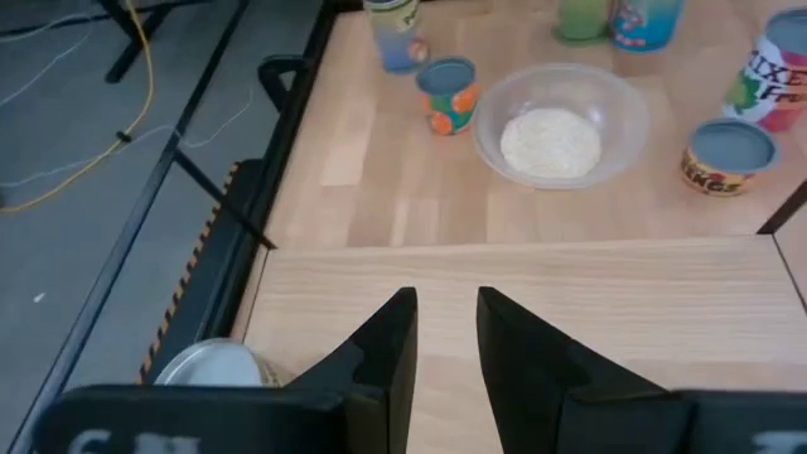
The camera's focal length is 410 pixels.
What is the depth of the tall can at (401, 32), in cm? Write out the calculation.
Real size: about 5.5 cm
Opposite edges: (374, 38), (417, 29)
Apparent size = sqrt((417 - 374)^2 + (38 - 29)^2) = 44 px
Distance = focal length * real size / apparent size = 410 * 5.5 / 44 = 51.2 cm
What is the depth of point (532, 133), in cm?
42.5
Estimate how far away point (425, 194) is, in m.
0.432
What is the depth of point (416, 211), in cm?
42.4
